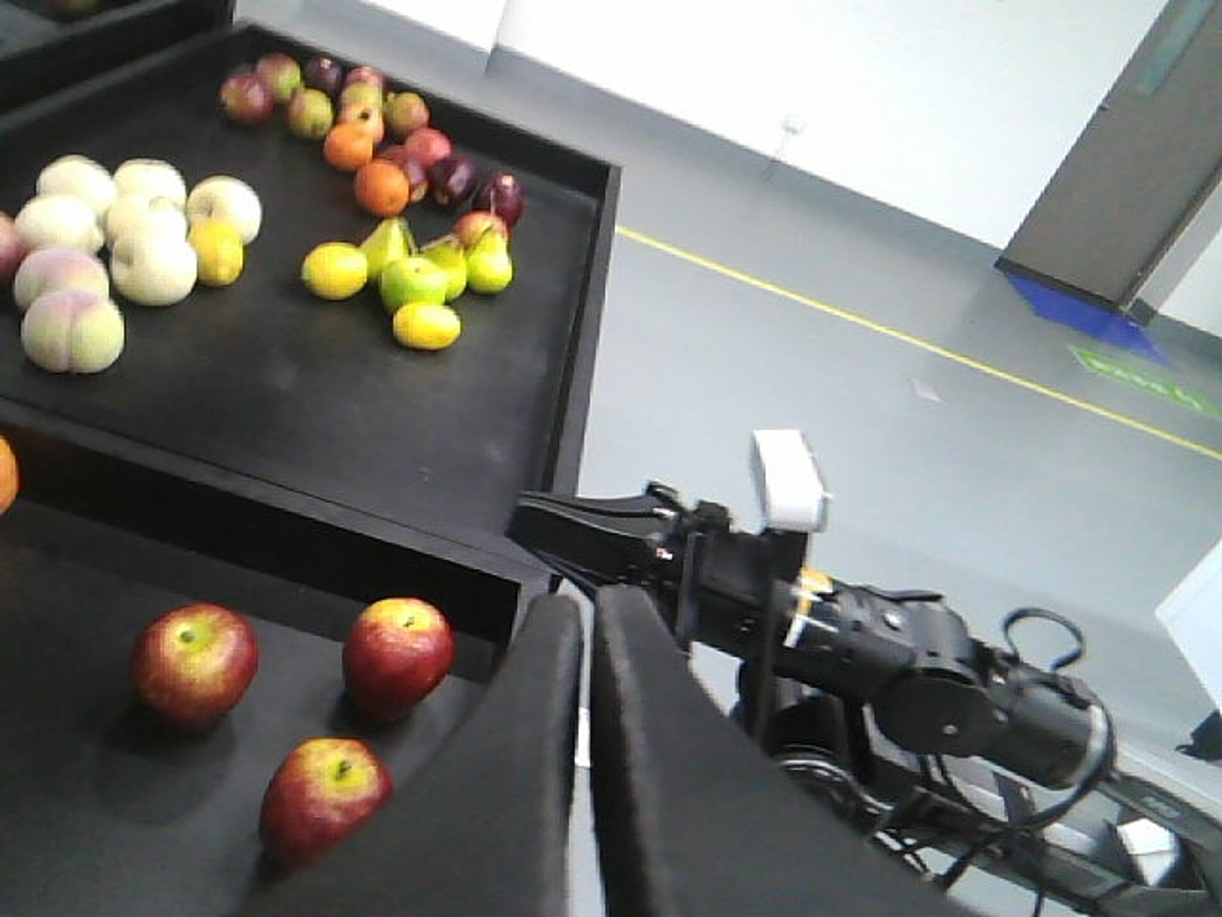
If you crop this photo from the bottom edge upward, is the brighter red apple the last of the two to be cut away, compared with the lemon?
No
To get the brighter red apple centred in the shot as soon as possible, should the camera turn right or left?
Left
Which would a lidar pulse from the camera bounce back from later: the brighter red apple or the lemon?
The lemon
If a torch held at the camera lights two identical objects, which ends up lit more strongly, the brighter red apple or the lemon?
The brighter red apple
